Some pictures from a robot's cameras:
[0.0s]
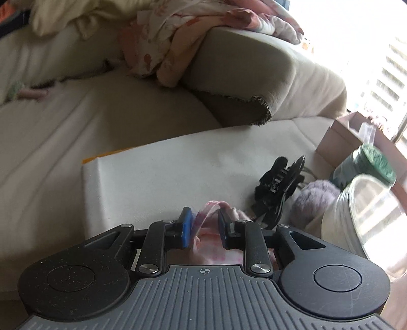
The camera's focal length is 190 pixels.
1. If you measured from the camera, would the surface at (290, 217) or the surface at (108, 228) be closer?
surface at (108, 228)
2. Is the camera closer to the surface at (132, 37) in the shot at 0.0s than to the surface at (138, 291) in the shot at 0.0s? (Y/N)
N
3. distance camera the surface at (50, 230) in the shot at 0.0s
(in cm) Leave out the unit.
20
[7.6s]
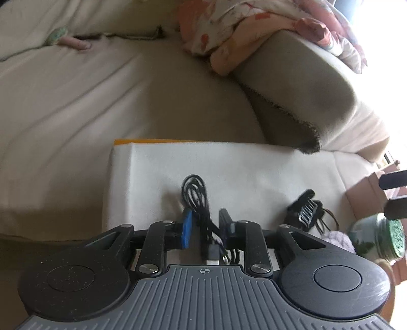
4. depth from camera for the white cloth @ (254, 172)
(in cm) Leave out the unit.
21
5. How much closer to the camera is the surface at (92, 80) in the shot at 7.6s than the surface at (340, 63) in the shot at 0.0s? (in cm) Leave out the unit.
131
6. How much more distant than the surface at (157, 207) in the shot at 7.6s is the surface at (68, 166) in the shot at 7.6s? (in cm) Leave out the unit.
7
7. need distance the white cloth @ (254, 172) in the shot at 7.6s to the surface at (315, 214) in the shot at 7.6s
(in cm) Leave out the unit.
9
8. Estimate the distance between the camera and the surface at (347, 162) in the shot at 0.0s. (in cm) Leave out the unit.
18
